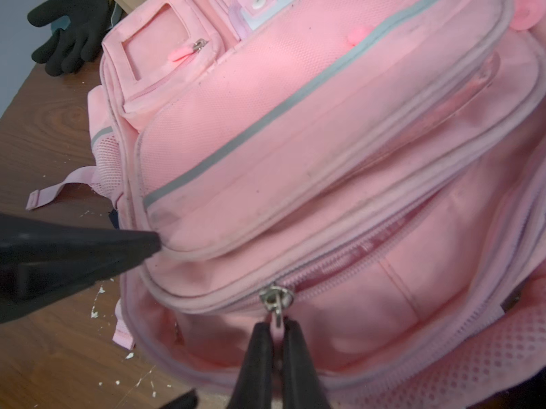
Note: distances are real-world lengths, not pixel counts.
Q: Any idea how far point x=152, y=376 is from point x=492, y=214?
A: 0.294 meters
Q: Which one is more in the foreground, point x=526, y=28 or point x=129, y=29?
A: Point x=526, y=28
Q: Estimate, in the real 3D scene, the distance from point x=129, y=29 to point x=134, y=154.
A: 0.140 meters
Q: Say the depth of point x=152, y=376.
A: 0.222 meters
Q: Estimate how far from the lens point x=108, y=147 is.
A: 0.178 meters
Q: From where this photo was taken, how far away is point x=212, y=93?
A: 0.150 meters
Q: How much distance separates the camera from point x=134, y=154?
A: 0.157 meters
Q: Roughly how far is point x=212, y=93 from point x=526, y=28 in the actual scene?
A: 0.174 meters
